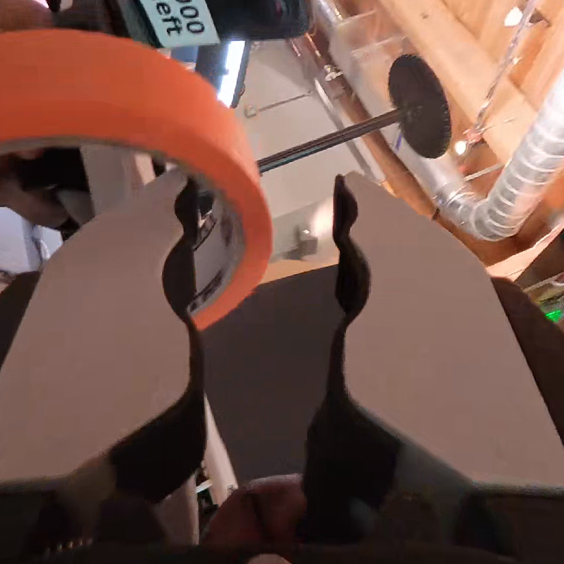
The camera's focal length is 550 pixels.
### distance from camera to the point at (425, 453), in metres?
0.070 metres.

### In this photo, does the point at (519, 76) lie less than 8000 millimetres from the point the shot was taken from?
Yes.

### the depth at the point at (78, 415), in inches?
2.8 inches.

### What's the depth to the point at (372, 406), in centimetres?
7.4 centimetres.

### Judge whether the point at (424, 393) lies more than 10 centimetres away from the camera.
No.

